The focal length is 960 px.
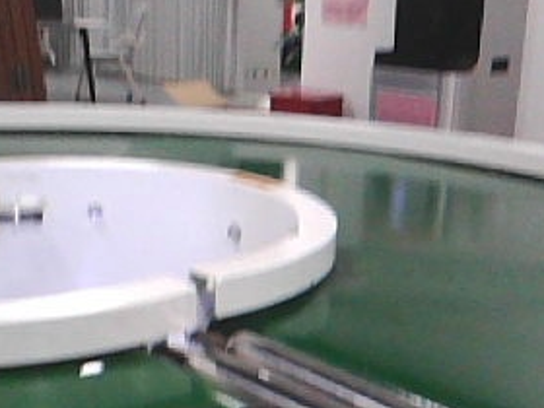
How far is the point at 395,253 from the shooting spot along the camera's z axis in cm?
101.1

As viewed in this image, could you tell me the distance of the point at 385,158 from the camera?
157.6cm

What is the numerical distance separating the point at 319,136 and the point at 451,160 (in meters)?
0.25

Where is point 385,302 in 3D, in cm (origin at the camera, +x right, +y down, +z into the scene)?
(9.9, 8.6, 84.7)

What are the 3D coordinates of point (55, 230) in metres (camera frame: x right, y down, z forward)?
(-0.274, 0.033, 1.200)

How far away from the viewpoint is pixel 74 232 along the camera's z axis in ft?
3.95

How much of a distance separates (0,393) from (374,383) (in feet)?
0.83

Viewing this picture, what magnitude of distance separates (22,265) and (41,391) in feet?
1.94

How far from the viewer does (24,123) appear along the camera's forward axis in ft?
5.67

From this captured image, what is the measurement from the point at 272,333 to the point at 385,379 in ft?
0.38

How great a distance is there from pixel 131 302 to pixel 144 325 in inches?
0.83

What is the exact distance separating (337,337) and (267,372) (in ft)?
0.32

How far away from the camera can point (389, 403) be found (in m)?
0.64

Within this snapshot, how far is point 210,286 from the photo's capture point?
2.453 ft

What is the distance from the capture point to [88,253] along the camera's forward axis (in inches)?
47.48

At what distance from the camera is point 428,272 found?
945mm

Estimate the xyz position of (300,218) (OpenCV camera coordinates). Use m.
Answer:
(0.028, 0.014, 0.964)

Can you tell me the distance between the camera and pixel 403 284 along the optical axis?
899 millimetres
